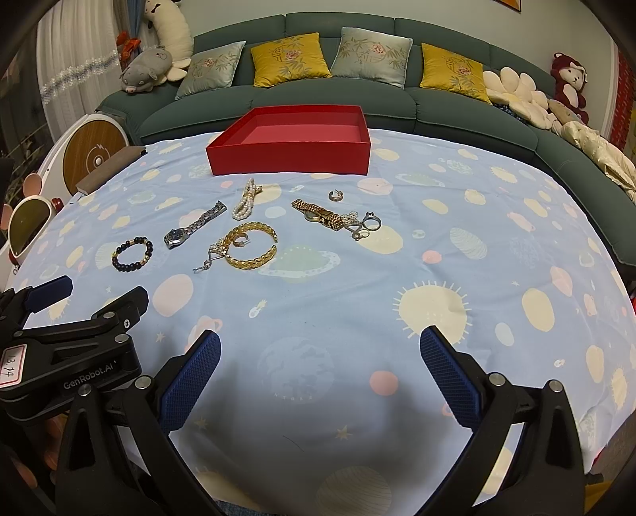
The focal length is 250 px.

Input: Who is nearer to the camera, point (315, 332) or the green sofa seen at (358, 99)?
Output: point (315, 332)
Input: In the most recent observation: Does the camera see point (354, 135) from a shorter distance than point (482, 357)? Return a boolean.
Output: False
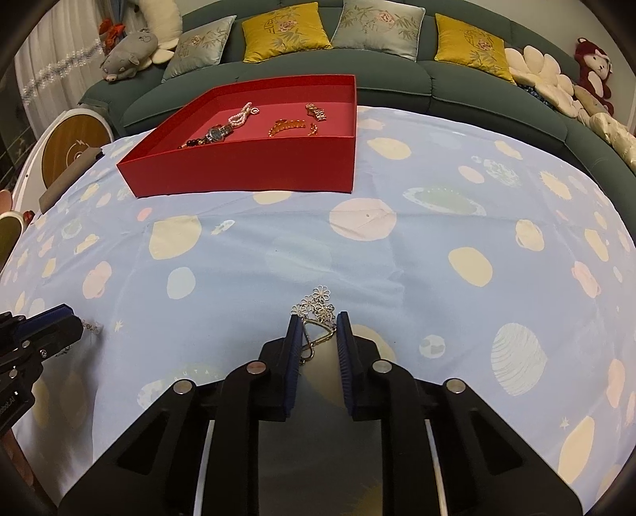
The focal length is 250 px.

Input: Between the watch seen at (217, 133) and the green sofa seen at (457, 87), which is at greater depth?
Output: green sofa
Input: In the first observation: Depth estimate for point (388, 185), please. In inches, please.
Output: 12.2
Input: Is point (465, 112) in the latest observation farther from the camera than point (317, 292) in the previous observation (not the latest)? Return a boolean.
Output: True
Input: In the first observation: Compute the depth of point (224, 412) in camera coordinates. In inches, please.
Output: 5.3
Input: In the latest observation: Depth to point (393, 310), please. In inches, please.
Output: 5.1
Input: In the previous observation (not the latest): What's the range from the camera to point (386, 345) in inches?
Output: 6.5
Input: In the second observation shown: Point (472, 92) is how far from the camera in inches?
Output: 22.8
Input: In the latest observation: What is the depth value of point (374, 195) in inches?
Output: 7.3
